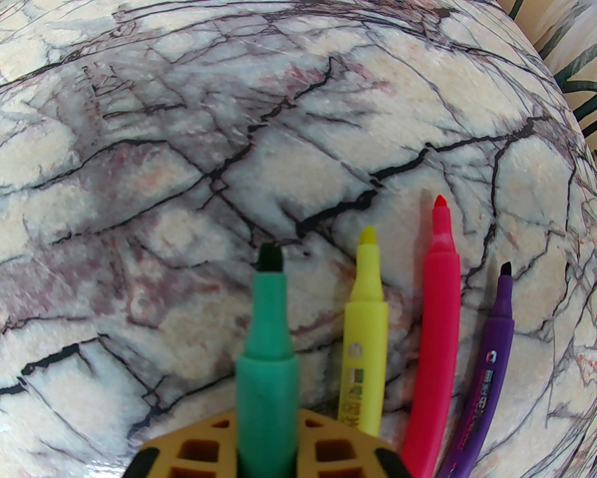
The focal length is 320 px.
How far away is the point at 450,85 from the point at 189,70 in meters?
0.14

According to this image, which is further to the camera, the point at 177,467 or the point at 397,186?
the point at 397,186

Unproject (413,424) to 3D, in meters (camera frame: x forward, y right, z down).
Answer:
(0.090, 0.053, 0.067)

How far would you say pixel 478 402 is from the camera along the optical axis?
9.2 cm

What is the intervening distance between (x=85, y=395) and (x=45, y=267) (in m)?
0.05

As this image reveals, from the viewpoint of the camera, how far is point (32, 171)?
0.349 feet

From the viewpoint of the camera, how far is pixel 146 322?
0.10m

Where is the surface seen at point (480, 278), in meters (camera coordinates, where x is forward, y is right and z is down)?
(0.114, 0.094, 0.016)

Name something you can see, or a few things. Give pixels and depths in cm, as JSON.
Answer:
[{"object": "bare green pen", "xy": [267, 335], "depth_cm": 6.5}]

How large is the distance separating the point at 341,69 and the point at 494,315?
0.13m

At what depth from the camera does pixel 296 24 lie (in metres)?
0.14

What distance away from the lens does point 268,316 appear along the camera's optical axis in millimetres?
67

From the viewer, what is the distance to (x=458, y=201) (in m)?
0.12

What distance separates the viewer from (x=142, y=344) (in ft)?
0.32

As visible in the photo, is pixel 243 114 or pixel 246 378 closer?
pixel 246 378

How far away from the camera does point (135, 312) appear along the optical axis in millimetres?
99

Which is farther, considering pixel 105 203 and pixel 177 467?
pixel 105 203

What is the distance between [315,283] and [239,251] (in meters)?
0.03
